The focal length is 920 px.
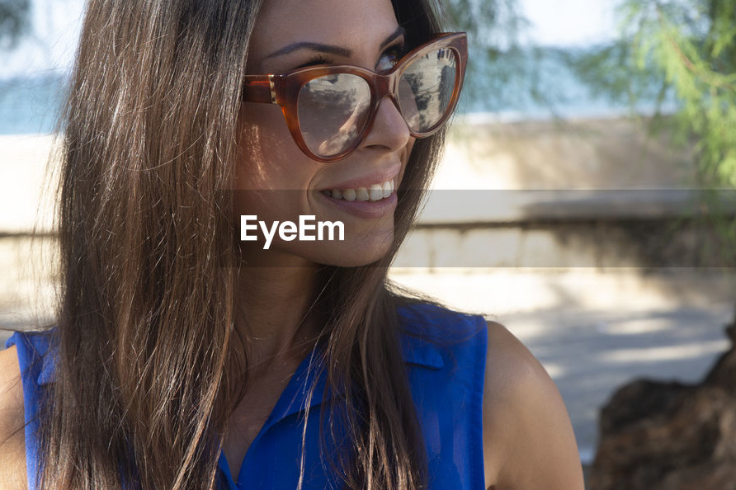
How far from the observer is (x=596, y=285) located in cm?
622

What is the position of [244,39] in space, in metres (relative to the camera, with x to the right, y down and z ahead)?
(-0.13, -0.22, 1.00)

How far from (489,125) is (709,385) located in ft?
7.28

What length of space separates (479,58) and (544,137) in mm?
3090

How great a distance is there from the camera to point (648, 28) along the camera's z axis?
216 cm

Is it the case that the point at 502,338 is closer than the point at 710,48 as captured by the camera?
Yes

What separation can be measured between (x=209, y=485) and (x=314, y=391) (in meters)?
0.17

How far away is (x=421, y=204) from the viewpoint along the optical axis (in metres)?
1.29

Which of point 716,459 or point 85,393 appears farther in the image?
point 716,459

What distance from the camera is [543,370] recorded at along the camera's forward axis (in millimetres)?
1215

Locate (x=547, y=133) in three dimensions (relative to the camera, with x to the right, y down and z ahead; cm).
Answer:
(111, -69, 570)

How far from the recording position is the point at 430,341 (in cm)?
120

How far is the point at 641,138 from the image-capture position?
18.3ft

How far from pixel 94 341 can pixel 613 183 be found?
5082 millimetres

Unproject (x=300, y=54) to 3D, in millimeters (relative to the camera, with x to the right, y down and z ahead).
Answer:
(-75, -213, 1024)

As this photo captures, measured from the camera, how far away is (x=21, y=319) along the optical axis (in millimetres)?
1687

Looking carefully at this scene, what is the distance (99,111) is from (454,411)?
0.56 m

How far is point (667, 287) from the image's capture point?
599 centimetres

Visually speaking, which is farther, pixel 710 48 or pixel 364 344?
pixel 710 48

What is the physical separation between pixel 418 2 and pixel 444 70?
0.14 metres

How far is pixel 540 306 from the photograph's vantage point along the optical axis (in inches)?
226
